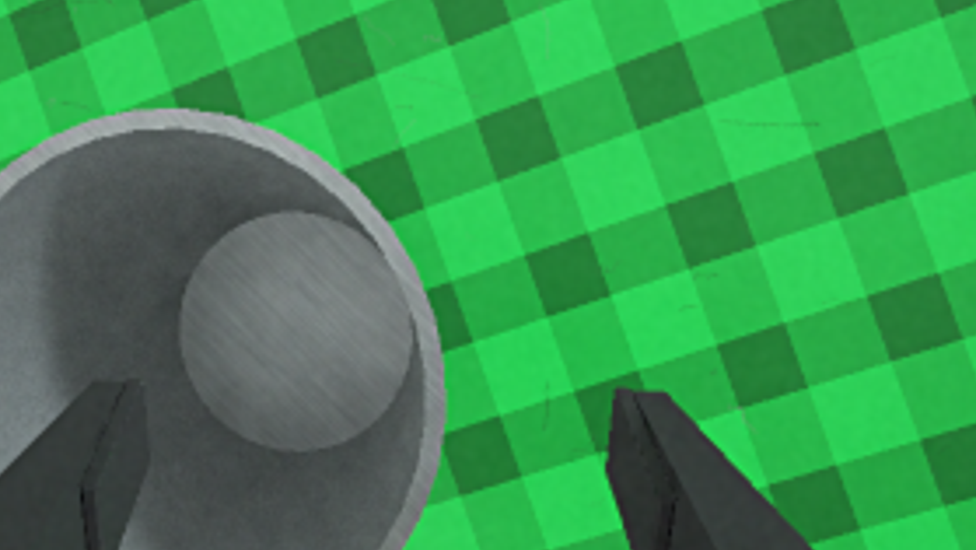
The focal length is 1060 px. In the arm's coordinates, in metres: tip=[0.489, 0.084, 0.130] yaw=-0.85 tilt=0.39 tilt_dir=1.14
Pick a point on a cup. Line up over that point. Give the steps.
Cup: at (222, 359)
Where the gripper would land: (418, 376)
Gap right in the image ≈ -0.052 m
Gap up in the image ≈ -0.005 m
Image right, in the arm's axes = (cos(yaw), sin(yaw)) = (cos(-0.85), sin(-0.85)) = (0.660, -0.751)
Image up, in the arm's axes = (-sin(yaw), cos(yaw)) = (0.751, 0.660)
Move = gap right × image right + gap up × image up = -0.052 × (0.660, -0.751) + (-0.005) × (0.751, 0.660) = (-0.038, 0.036) m
New position = tip + move = (0.489, 0.084) + (-0.038, 0.036) = (0.451, 0.120) m
Length of the move = √((-0.038)² + 0.036²) = 0.052 m
Lined up before moving (within 0.02 m)? 0.052 ≥ 0.02, so no
